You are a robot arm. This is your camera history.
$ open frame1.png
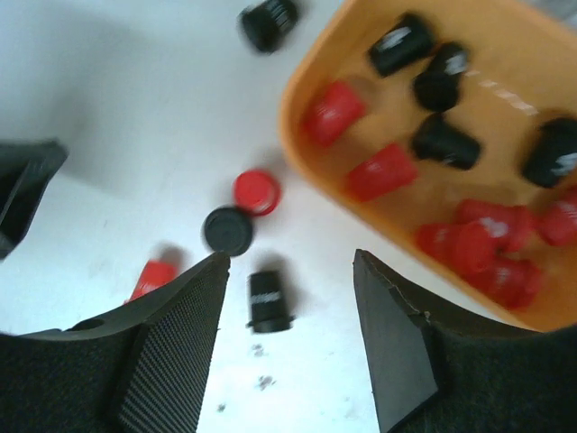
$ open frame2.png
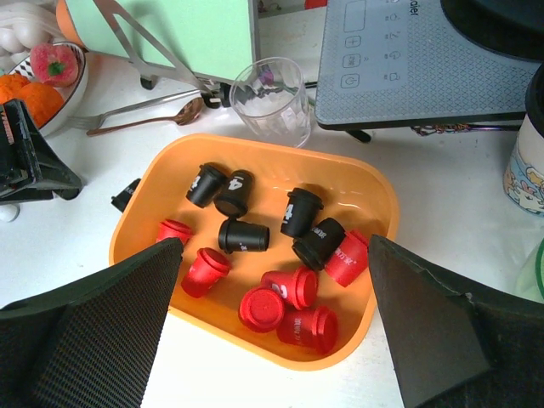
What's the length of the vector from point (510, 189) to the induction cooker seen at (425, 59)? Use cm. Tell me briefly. Straight line: 13.7 centimeters.
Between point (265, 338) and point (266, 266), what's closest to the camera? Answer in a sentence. It looks like point (265, 338) is nearer.
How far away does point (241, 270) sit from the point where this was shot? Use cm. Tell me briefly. Roughly 32.7 centimeters from the viewpoint.
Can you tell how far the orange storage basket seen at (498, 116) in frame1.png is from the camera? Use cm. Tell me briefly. Somewhere near 27.0 centimeters.
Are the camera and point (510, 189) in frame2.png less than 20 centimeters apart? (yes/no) No.
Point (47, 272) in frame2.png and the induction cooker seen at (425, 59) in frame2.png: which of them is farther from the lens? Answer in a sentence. Point (47, 272) in frame2.png is more distant.
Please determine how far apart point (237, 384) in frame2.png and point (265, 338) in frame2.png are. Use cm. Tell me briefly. Just about 5.7 centimeters.
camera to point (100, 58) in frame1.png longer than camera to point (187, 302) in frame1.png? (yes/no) Yes.
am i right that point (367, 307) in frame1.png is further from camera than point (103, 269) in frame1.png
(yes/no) No.
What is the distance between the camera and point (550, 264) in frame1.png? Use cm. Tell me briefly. Close to 26.5 centimeters.
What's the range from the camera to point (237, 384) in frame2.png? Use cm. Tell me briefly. About 28.7 centimeters from the camera.
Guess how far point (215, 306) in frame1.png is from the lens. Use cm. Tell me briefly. Depth: 12.9 centimeters.
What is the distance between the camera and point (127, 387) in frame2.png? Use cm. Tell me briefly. 9.8 centimeters.
